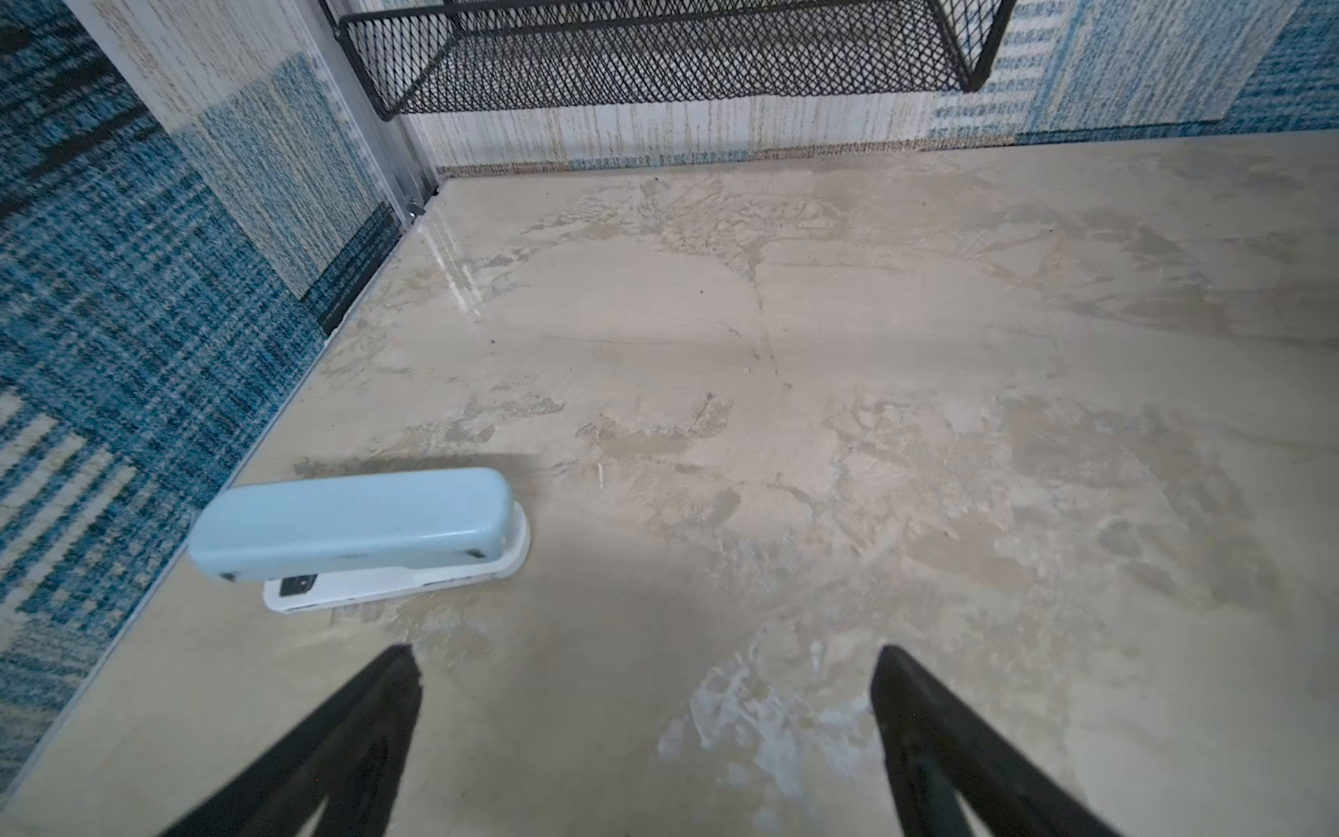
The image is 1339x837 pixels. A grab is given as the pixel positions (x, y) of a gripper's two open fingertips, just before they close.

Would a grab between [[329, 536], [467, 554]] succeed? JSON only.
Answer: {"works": false, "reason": "too_narrow"}

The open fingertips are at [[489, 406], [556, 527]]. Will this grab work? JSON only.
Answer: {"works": false, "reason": "slips"}

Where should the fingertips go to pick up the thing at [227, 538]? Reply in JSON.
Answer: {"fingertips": [[384, 647], [428, 465]]}

